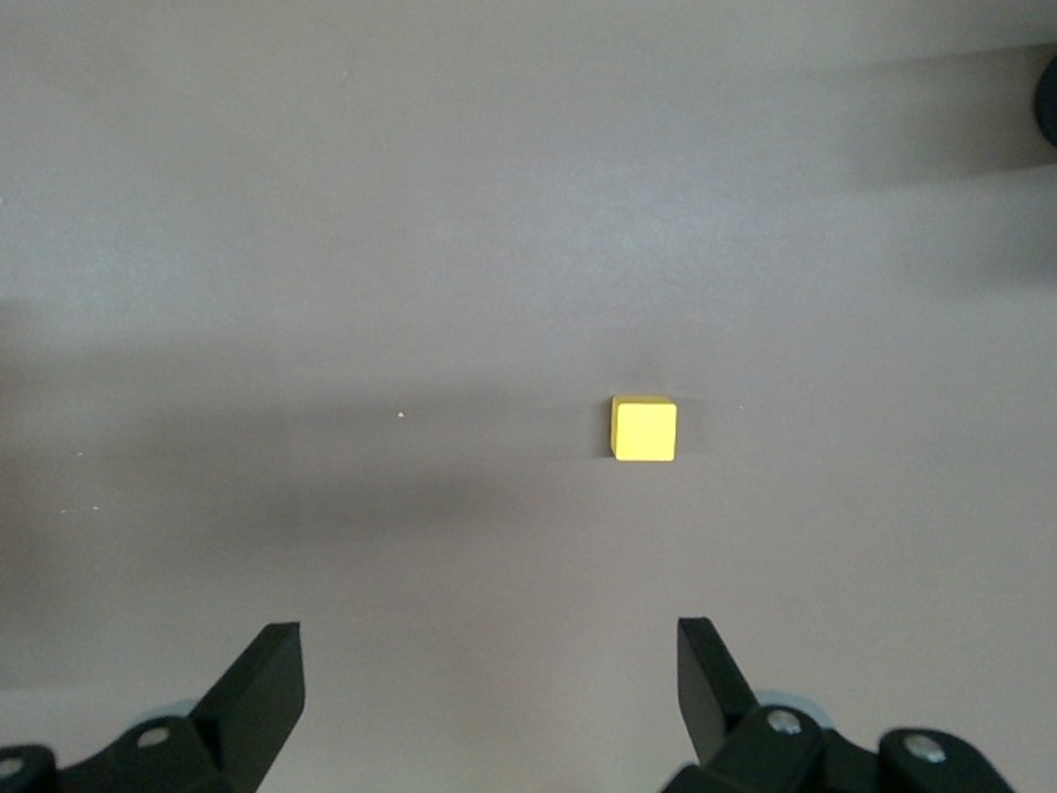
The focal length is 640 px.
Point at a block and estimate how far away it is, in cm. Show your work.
Position in the image: (644, 430)
Opposite edges: (610, 428), (676, 428)
Span in pixels = 676 - 610 = 66 px
Actual span ≈ 5.6 cm
Distance = focal length × actual span / span in pixels = 640 × 5.6 / 66 = 54.3 cm
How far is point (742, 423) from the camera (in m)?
0.59
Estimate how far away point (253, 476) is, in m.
0.61
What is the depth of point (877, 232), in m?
0.55
